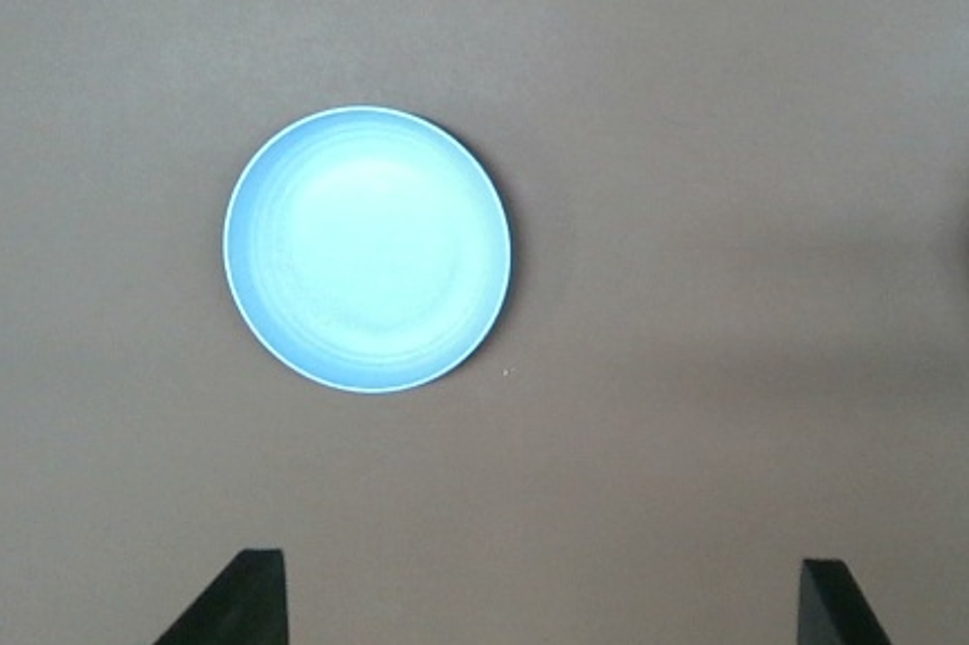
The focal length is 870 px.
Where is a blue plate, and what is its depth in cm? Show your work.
Location: (369, 237)
Endpoints: (367, 106), (367, 392)
Span in the image = 392 - 106 = 286 px
True span ≈ 19.9 cm
Depth = focal length × true span / span in the image = 870 × 19.9 / 286 = 60.5 cm
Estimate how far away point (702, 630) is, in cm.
66.5
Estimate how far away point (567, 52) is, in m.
0.600
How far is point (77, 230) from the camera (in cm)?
62.3
